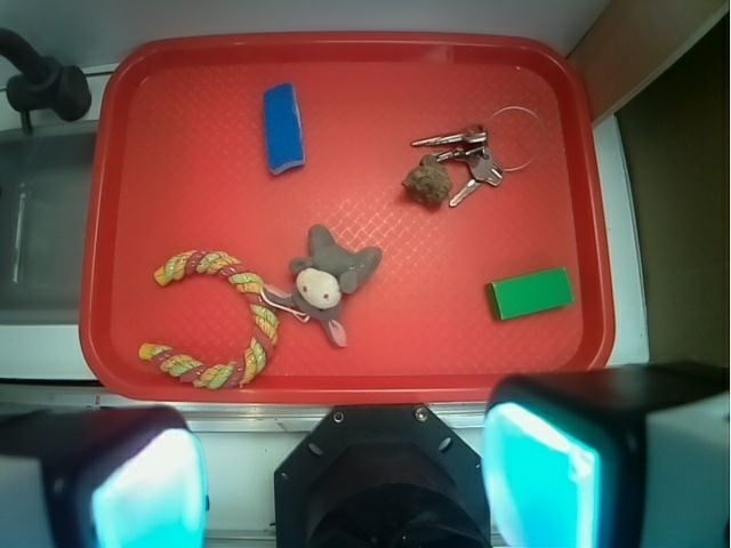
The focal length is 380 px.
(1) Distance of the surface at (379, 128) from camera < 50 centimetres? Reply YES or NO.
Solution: YES
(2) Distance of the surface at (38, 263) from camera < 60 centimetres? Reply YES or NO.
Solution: YES
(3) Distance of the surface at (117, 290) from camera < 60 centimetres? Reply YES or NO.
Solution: YES
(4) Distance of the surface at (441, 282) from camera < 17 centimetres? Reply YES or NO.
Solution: NO
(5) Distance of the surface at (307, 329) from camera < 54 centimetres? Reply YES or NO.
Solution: YES
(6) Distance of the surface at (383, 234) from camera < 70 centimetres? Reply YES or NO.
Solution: YES
